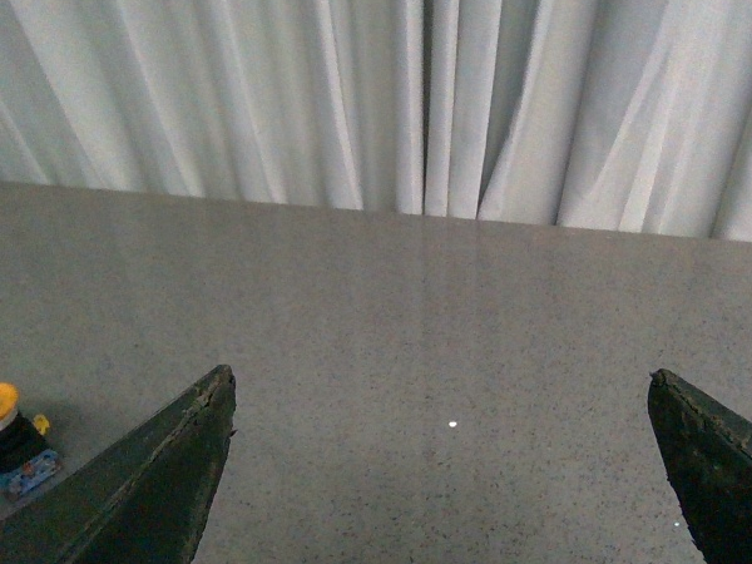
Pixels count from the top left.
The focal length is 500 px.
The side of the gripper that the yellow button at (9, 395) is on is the left.
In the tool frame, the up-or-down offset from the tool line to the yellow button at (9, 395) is 166 mm down.
